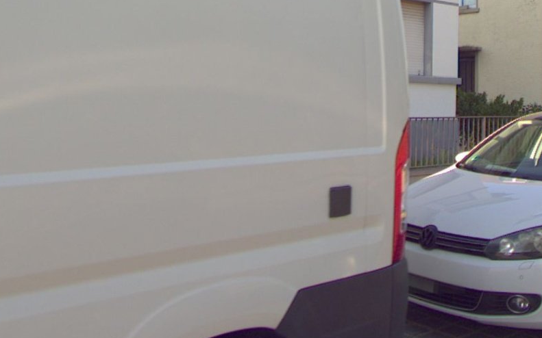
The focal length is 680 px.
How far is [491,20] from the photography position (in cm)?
2409

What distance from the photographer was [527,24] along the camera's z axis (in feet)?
75.2

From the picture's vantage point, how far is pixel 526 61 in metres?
23.1

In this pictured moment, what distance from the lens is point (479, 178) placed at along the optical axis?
485cm

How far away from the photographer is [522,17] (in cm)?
2304

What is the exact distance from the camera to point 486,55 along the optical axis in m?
24.4
